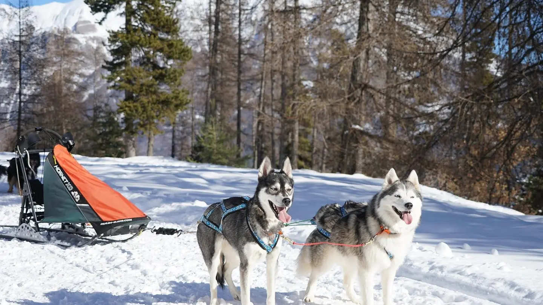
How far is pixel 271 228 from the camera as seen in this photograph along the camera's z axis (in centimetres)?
373

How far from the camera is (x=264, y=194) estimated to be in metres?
3.75

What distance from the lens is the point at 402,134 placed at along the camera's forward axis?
14570mm

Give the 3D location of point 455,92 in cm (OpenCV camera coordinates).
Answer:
(581, -189, 1300)

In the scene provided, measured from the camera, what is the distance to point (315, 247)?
431cm

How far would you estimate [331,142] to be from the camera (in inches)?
822

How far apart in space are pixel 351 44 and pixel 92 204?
12.3 m

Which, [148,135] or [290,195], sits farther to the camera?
[148,135]

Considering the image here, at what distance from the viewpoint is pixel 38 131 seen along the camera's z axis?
6773 mm

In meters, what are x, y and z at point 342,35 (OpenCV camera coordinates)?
(3.09, -5.08, 17.78)

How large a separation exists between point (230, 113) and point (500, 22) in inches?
1152

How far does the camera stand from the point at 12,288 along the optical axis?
434 centimetres

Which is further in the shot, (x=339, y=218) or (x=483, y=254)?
(x=483, y=254)

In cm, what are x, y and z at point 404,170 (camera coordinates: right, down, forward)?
(400, 55, 1238)

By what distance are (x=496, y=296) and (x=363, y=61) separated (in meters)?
13.0

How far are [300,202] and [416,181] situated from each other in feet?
18.6

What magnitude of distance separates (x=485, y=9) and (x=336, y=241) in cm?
876

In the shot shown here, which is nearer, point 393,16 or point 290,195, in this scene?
point 290,195

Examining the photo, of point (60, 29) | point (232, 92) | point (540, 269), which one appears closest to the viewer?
point (540, 269)

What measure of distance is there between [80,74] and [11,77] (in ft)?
26.7

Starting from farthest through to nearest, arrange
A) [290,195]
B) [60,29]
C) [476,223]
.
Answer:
1. [60,29]
2. [476,223]
3. [290,195]

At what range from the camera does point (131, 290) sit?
4.43m

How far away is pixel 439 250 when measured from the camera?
577cm
